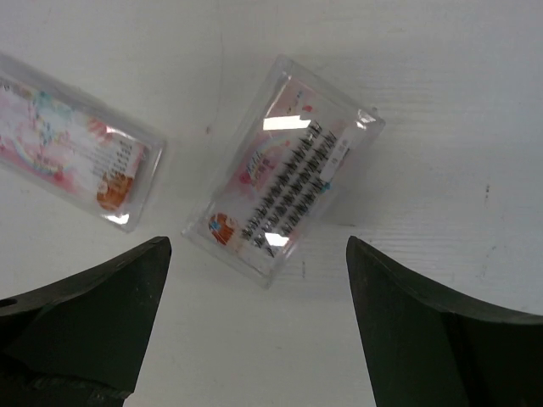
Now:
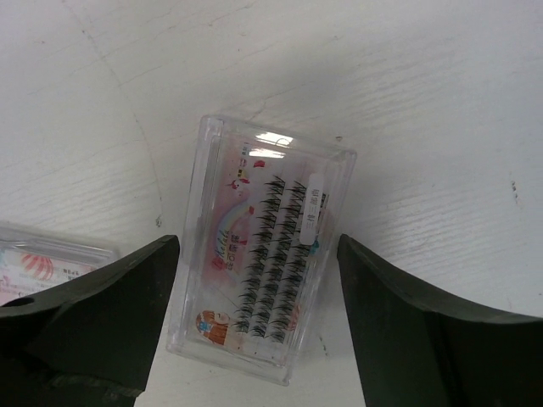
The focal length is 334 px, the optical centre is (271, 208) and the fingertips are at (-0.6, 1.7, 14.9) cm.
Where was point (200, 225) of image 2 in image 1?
[242, 144]
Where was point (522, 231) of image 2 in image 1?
[482, 224]
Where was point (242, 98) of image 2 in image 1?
[313, 52]
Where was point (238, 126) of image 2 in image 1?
[302, 73]
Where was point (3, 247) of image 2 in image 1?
[74, 106]
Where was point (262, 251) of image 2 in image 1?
[284, 178]
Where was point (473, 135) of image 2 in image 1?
[473, 140]
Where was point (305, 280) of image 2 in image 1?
[309, 211]
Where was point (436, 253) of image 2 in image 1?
[414, 222]
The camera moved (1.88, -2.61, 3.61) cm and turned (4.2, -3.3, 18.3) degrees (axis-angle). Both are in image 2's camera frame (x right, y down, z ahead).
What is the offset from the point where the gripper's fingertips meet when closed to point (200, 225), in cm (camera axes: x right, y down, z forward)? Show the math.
Match in image 1: (242, 144)
Lens distortion: small
Corrected for the turn = (242, 144) rotated by (-4.2, 3.3, -18.3) degrees = (247, 178)
Disparity in x = 247 - 200 = 47 px
Pixels from centre = 247 - 271 = -24 px
Depth = (focal length · move right - pixels from centre · move ahead) / disparity = (334 · 1.88 - (-24) · 3.61) / 47 = (627.92 - (-86.64)) / 47 = 714.56 / 47 = 15.2 cm
Right of the camera = (x - centre x) · depth / focal length = (200 - 271) · 15.2 / 334 = -3.2 cm
Down from the camera = (y - centre y) · depth / focal length = (225 - 208) · 15.2 / 334 = 0.8 cm
Offset = (right, down, depth) - fingertips = (-3.2, 0.8, 15.2) - (-0.6, 1.7, 14.9) = (-2.6, -0.9, 0.3) cm
If I closed now, would that point be between the fingertips? maybe
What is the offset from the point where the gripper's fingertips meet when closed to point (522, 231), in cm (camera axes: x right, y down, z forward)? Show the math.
Match in image 1: (482, 224)
Lens distortion: small
Corrected for the turn = (482, 224) rotated by (-4.2, 3.3, -18.3) degrees = (507, 176)
Disparity in y = 176 - 231 = -55 px
Pixels from centre = 176 - 208 = -32 px
Depth = (focal length · move down - pixels from centre · move ahead) / disparity = (334 · (-2.61) - (-32) · 3.61) / (-55) = (-871.74 - (-115.52)) / (-55) = -756.22 / (-55) = 13.7 cm
Right of the camera = (x - centre x) · depth / focal length = (522 - 271) · 13.7 / 334 = 10.3 cm
Down from the camera = (y - centre y) · depth / focal length = (231 - 208) · 13.7 / 334 = 0.9 cm
Offset = (right, down, depth) - fingertips = (10.3, 0.9, 13.7) - (-0.6, 1.7, 14.9) = (10.9, -0.8, -1.2) cm
If I closed now, would that point be between the fingertips? no
